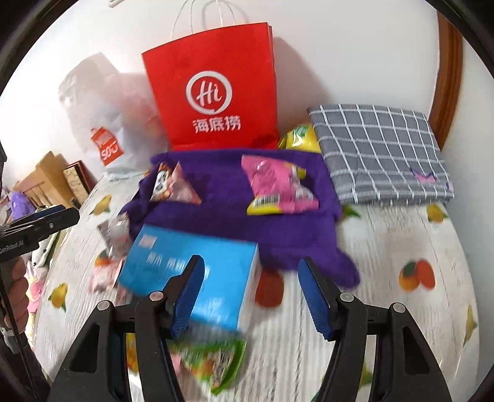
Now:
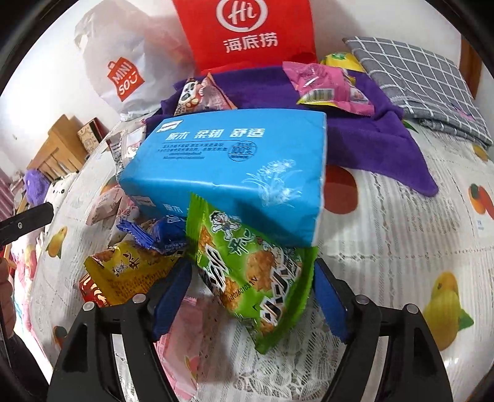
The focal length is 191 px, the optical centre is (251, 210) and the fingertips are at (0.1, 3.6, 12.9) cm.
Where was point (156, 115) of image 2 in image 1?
[135, 199]
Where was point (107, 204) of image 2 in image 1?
[105, 283]
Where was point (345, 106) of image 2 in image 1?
[289, 208]
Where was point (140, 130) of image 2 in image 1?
[124, 223]
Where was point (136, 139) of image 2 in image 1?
[122, 232]
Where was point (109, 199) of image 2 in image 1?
[106, 278]
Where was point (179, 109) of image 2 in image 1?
[154, 197]
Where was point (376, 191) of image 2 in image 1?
[299, 289]
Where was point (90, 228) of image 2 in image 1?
[92, 294]
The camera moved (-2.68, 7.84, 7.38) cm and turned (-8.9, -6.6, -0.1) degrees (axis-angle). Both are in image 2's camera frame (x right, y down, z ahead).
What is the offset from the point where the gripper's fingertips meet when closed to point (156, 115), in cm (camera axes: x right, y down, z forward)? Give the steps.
Match in image 1: (135, 199)
Lens distortion: too large to triangulate
Depth by eye: about 23.8 cm
Right of the camera: about -14.5 cm
Down from the camera: about -14.5 cm
From the fingertips = (right, down, depth) - fingertips = (-14.5, -14.5, 23.8) - (0.1, 3.6, 12.9) = (-14.6, -18.1, 10.9) cm
Between the fingers? no
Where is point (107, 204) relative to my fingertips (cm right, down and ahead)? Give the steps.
Match in image 1: (105, 283)
Lens distortion: too large to triangulate
Depth by eye: about 17.5 cm
Right of the camera: about -16.7 cm
Down from the camera: about -0.7 cm
From the fingertips = (right, down, depth) - fingertips = (-16.7, -0.7, 17.5) - (0.1, 3.6, 12.9) = (-16.8, -4.3, 4.6) cm
Between the fingers? no
